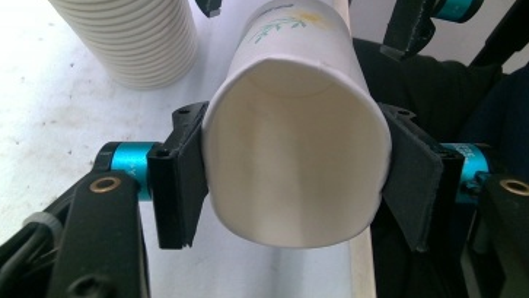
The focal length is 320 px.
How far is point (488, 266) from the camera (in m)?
0.064
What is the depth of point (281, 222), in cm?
9.8
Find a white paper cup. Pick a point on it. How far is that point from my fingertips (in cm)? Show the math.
Where the fingertips would meet: at (289, 143), depth ≈ 11.4 cm
White paper cup: at (293, 51), depth ≈ 7.9 cm
Forward = object depth - fingertip depth = 7.9 - 11.4 = -3.5 cm
Right of the fingertips ≈ -0.2 cm
Down from the fingertips ≈ -2.5 cm
Straight-line distance = √(forward² + right² + down²) = √((-3.5)² + (-0.2)² + (-2.5)²) = 4.3 cm
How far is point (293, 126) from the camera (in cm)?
13.0
